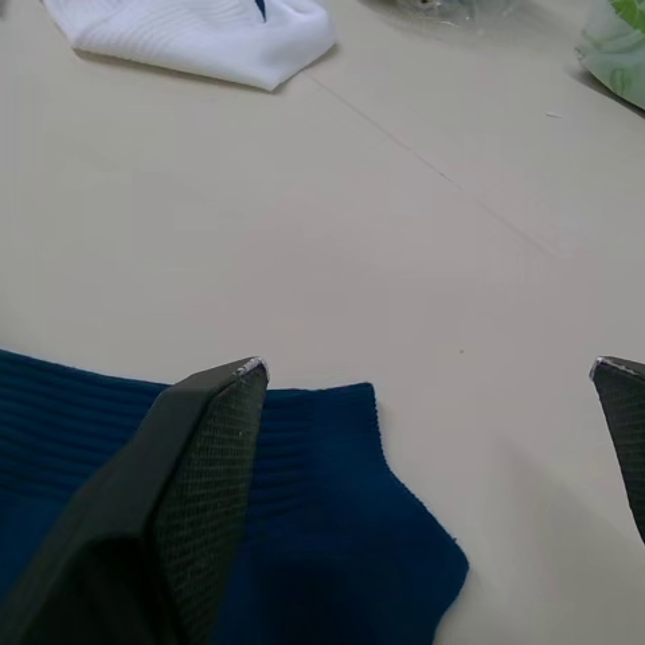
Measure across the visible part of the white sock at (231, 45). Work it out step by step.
True size ≈ 13.0 cm
Edge pixels: (71, 45), (331, 45)
Apparent size = 331 - 71 = 260 px
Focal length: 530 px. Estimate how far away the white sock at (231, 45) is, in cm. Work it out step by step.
Distance = focal length * true size / apparent size = 530 * 13.0 / 260 = 26.5 cm
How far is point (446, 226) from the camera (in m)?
0.218
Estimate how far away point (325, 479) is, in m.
0.135
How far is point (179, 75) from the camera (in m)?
0.250
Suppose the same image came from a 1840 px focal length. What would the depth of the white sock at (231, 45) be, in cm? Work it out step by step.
Distance = focal length * true size / apparent size = 1840 * 13.0 / 260 = 92.0 cm
